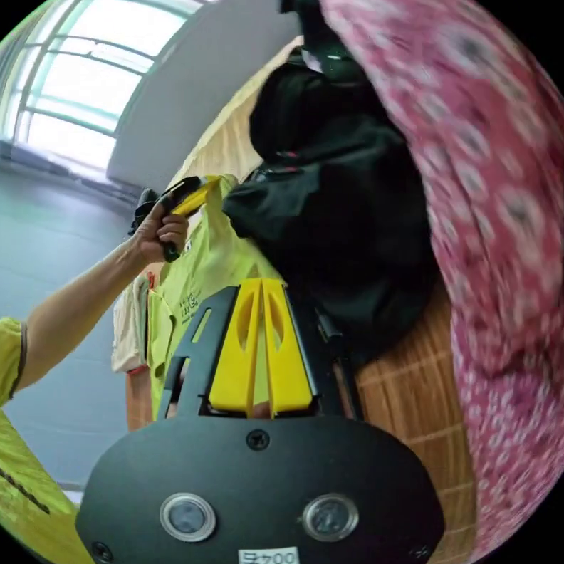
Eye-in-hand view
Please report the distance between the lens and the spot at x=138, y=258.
0.256 meters.
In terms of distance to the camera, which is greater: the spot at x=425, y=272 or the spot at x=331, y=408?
The spot at x=425, y=272.
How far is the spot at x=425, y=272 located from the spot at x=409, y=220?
0.035 meters.
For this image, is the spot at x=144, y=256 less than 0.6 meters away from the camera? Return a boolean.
True
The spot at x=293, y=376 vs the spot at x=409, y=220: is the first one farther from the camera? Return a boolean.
False
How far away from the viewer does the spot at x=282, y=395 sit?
0.059 meters.
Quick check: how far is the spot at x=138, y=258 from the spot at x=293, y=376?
0.304 meters.
